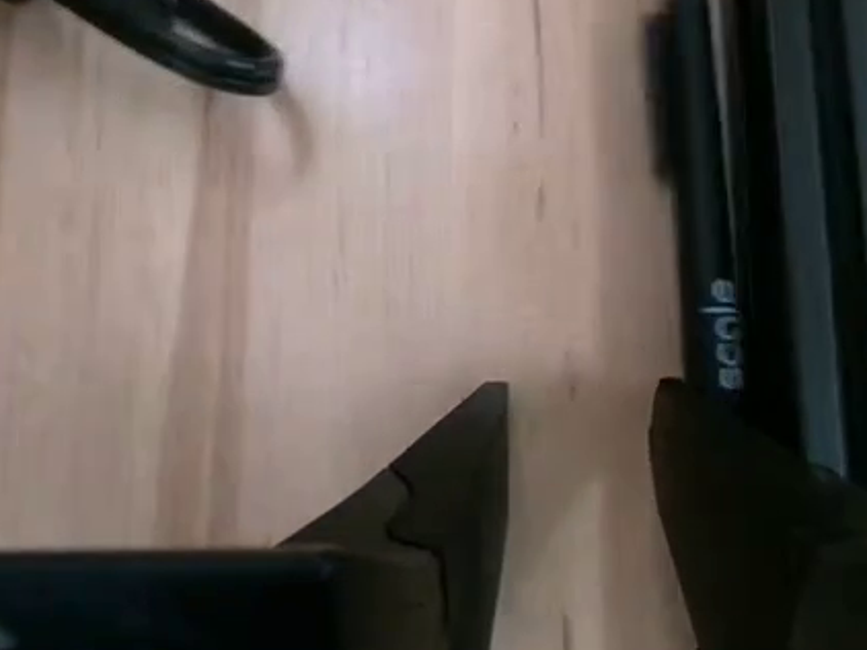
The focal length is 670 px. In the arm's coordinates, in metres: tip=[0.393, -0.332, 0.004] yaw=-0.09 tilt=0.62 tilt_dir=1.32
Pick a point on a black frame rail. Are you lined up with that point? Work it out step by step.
Black frame rail: pixel (822, 214)
Going straight down, the gripper lands at: (591, 407)
Error right in the picture ≈ 0.031 m
Error up in the picture ≈ 0.027 m
Picture right, in the arm's axes = (cos(yaw), sin(yaw)) = (cos(-0.09), sin(-0.09)) = (0.996, -0.090)
Picture up, in the arm's axes = (-sin(yaw), cos(yaw)) = (0.090, 0.996)
Move = error right · picture right + error up · picture up = 0.031 · (0.996, -0.090) + 0.027 · (0.090, 0.996) = (0.033, 0.024) m
Goal = tip + move = (0.393, -0.332) + (0.033, 0.024) = (0.426, -0.308) m
Distance to move = √(0.033² + 0.024²) = 0.041 m
Lined up (within 0.02 m)? 0.041 ≥ 0.02, so no
